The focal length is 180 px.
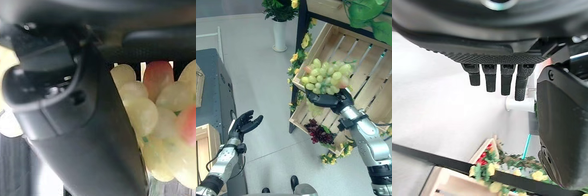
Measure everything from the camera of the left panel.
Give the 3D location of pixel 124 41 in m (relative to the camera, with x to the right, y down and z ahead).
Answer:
(0.009, -0.020, 0.064)

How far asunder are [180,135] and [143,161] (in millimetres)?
23

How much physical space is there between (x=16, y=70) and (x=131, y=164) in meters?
0.051

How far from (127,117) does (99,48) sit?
2.8 cm

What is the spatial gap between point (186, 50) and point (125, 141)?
0.156ft

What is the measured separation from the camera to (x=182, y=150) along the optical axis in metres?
0.078

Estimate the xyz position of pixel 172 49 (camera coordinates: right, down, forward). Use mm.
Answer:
(31, -21, 72)

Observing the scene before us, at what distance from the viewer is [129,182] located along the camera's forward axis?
70mm

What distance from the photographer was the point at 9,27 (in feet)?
0.177

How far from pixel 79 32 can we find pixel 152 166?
0.072 meters

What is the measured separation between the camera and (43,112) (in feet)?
0.176

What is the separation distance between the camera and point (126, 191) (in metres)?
0.071

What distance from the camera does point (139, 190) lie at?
0.075 metres

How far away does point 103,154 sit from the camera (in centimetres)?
6.1

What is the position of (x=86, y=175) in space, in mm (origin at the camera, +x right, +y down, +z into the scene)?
(-4, 28, 64)

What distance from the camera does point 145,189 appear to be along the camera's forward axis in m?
0.080

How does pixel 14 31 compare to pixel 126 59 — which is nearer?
pixel 14 31

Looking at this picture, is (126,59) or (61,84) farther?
(126,59)

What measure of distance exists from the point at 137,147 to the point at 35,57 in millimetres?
53

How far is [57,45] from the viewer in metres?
0.051
